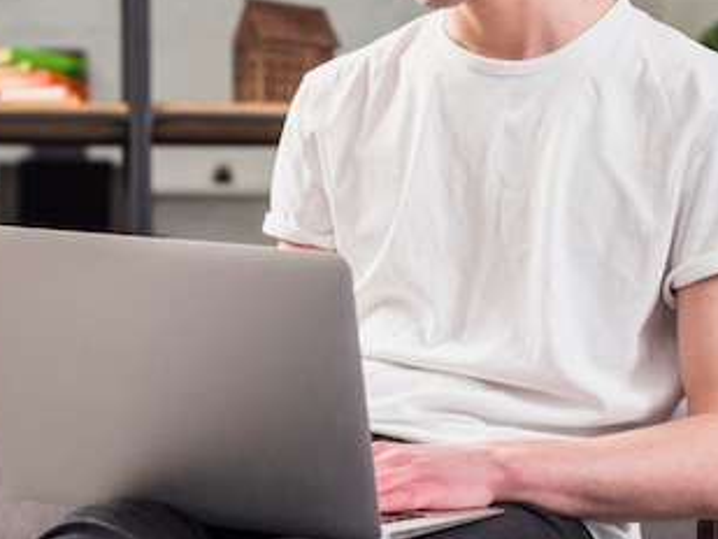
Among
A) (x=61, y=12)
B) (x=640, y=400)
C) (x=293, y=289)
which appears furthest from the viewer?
(x=61, y=12)

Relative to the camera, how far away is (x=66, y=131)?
388 centimetres

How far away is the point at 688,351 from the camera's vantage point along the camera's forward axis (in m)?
1.60

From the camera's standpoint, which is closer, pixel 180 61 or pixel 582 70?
pixel 582 70

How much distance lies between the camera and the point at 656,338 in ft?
5.52

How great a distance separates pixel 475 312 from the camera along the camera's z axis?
170cm

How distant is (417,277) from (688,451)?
32cm

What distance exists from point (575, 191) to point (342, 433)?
0.44 m

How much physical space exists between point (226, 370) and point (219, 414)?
0.04 metres

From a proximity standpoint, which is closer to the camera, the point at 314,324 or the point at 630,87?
the point at 314,324

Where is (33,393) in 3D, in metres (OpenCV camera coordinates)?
(-0.26, 0.10, 1.49)

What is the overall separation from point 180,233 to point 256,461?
7085 mm

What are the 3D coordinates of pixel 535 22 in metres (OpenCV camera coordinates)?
(0.16, -0.23, 1.75)

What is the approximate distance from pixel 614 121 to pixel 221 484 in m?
0.51

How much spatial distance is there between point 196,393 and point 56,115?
2.35 metres

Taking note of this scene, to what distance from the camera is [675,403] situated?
5.50ft

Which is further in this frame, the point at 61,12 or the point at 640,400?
the point at 61,12

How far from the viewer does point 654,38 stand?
5.65 ft

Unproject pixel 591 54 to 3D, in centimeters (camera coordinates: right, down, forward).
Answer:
(21, -20, 172)

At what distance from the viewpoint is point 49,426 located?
4.90 ft

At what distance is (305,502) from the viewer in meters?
1.39

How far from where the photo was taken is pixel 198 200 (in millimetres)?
8495

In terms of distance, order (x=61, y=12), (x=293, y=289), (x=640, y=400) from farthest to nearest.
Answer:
(x=61, y=12), (x=640, y=400), (x=293, y=289)
